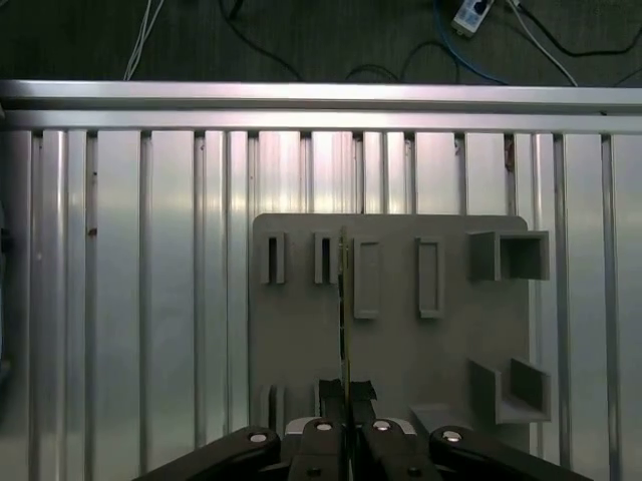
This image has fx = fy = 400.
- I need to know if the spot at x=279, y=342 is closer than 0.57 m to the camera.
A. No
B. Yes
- B
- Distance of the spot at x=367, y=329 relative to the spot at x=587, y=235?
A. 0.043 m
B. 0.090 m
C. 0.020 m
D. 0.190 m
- D
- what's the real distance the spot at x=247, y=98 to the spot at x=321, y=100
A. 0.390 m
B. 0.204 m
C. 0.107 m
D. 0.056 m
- D
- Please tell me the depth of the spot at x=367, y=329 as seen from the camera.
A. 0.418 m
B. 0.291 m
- B
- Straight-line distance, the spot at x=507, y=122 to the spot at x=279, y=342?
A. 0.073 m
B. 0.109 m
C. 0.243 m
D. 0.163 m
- C
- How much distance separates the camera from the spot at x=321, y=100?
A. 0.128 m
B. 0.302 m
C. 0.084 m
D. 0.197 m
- B
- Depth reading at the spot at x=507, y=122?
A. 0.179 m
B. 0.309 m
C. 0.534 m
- B
